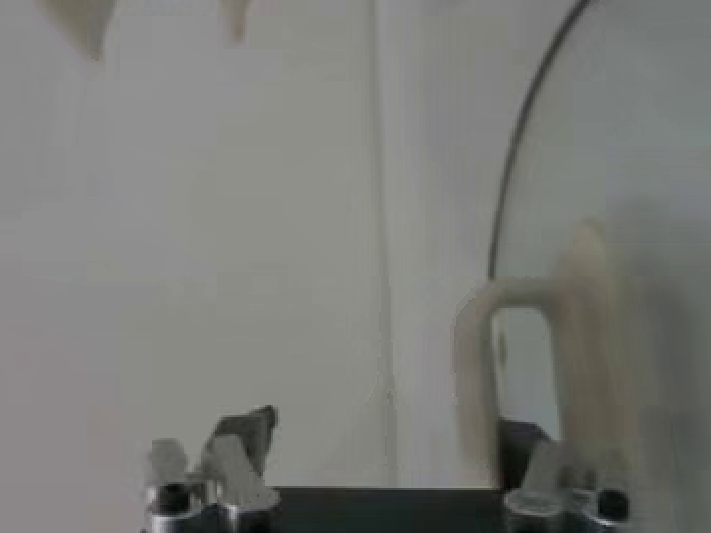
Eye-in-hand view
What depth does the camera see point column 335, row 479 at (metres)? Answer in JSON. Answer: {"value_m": 0.569}
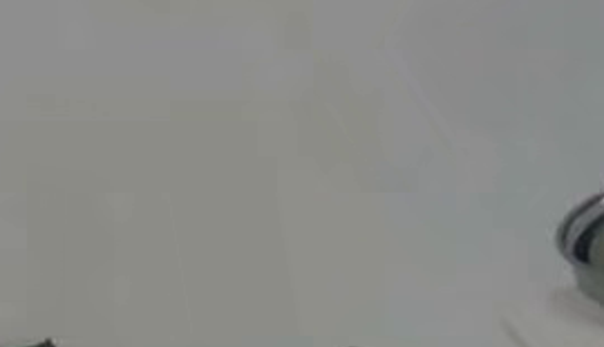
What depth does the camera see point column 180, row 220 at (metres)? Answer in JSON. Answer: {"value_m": 0.683}
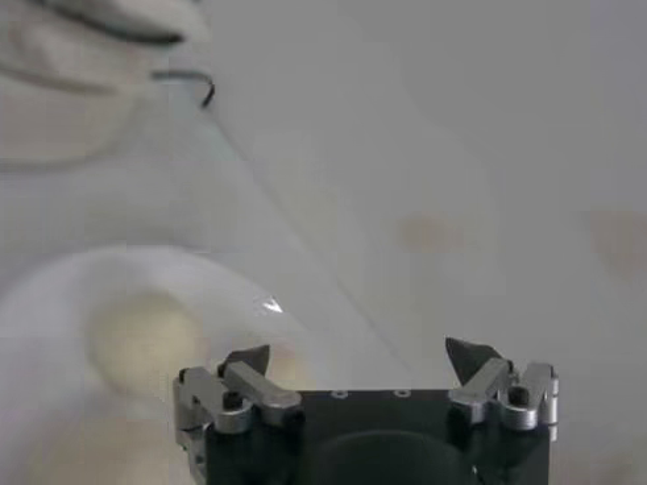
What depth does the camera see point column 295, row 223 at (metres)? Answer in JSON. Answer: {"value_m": 0.616}
